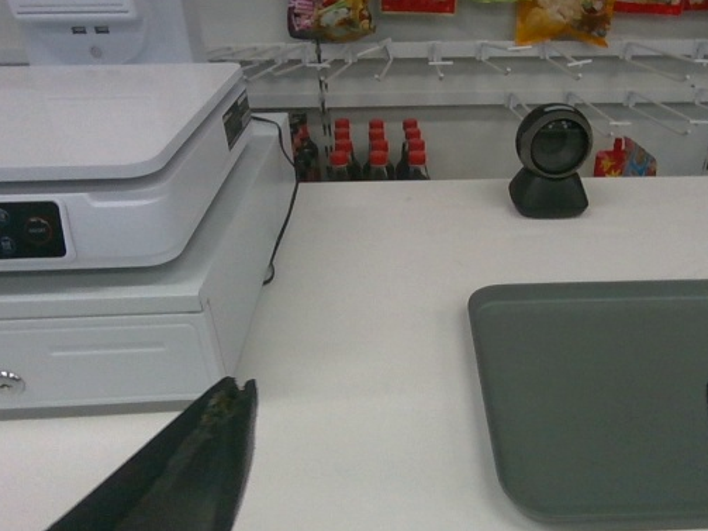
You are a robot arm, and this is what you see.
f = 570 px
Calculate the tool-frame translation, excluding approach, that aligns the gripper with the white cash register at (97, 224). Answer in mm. left 209 mm; down 87 mm
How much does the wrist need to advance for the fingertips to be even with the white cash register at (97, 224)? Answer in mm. around 234 mm
